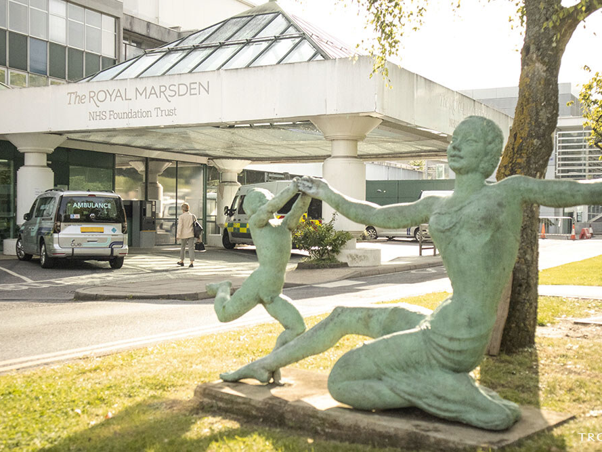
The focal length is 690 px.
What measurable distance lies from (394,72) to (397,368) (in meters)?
13.9

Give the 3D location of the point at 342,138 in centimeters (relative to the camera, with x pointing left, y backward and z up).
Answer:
(-109, -1807, 230)

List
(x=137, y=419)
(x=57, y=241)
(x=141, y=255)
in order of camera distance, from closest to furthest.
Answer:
(x=137, y=419) → (x=57, y=241) → (x=141, y=255)

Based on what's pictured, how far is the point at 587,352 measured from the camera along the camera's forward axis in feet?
21.7

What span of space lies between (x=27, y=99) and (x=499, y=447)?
804 inches

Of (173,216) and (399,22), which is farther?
(173,216)

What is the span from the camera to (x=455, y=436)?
3574 millimetres

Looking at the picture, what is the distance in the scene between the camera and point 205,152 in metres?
28.3

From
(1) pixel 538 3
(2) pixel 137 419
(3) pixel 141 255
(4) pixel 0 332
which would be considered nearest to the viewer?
(2) pixel 137 419

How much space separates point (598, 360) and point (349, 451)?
3542mm

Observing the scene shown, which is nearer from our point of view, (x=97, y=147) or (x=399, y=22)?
(x=399, y=22)

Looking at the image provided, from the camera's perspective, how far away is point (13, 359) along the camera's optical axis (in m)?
6.85

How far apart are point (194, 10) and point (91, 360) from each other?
122 feet

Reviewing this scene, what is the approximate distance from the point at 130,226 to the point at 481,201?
25.1 metres

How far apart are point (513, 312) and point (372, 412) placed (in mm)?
3242

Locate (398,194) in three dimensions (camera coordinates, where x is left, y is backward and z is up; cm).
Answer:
(-646, -4536, 211)

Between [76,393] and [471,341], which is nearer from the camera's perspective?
[471,341]

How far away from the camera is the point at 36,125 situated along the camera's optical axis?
20859 mm

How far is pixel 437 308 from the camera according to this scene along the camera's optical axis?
3.92 m

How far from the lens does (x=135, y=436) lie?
4.05 m

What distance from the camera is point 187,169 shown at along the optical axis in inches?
1198

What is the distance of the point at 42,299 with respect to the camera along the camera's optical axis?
1243 cm

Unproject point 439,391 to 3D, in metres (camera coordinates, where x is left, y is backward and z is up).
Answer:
(-0.77, -3.80, -0.92)
